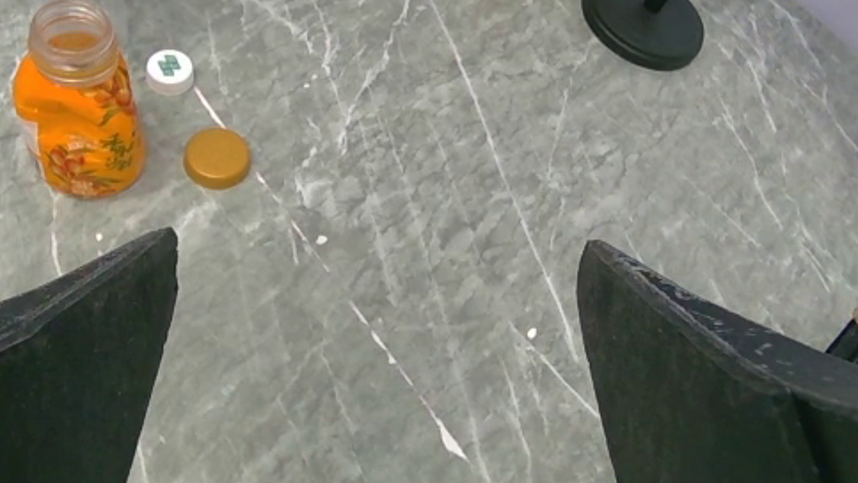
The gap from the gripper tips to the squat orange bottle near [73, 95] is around 25cm.
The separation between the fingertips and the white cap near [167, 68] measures 35cm.
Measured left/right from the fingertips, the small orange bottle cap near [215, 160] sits 11cm to the left.
